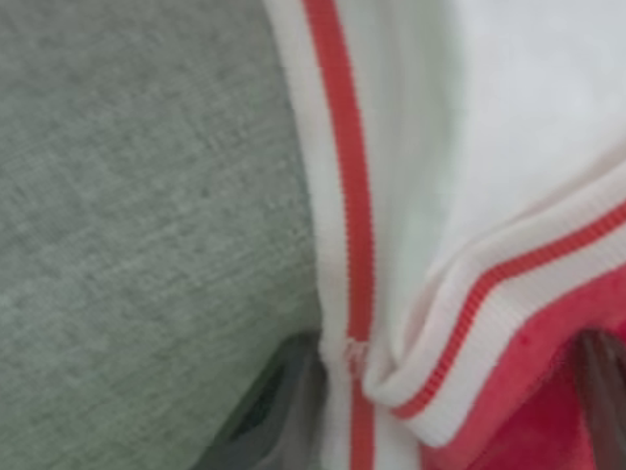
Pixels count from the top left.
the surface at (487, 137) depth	7.7 cm
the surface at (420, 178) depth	8.0 cm
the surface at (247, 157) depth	8.1 cm
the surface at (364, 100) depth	7.8 cm
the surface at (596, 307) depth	8.6 cm
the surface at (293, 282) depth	8.5 cm
